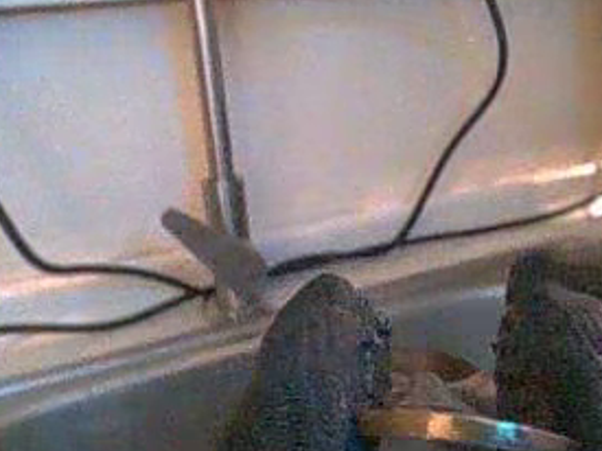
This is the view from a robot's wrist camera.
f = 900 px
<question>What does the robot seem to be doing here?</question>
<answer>Possibly handling something at a sink</answer>
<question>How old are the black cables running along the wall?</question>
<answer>Can't tell from the photo</answer>
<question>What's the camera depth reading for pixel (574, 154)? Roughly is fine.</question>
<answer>The distance from the camera to pixel (574, 154) comes out to 759 millimeters.</answer>
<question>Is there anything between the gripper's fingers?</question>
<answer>Something with a shiny, curved, gold-coloured rim</answer>
